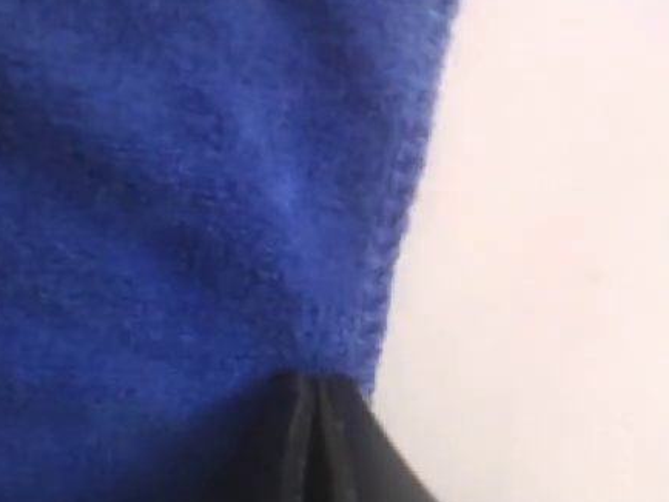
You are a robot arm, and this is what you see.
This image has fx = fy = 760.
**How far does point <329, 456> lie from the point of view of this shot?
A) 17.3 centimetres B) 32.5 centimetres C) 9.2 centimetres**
C

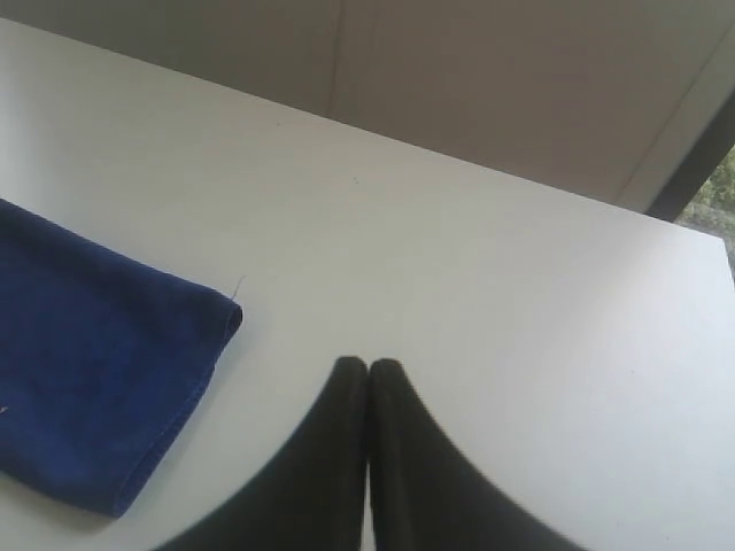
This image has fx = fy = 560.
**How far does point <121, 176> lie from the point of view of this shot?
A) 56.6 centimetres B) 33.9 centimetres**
A

